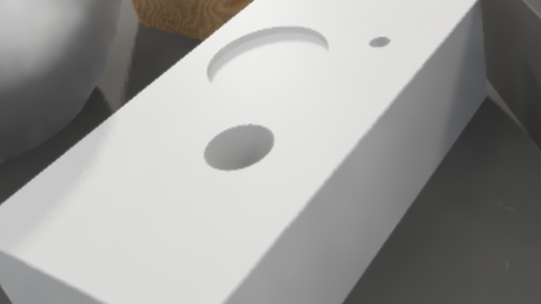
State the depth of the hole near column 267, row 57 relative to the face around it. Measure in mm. 3 millimetres.
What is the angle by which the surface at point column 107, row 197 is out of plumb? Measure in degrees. 90 deg.
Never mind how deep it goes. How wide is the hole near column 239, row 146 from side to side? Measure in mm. 24 millimetres.
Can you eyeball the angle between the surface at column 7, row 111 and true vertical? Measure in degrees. 27 deg.
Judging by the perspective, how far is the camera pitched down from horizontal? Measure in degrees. 37 deg.
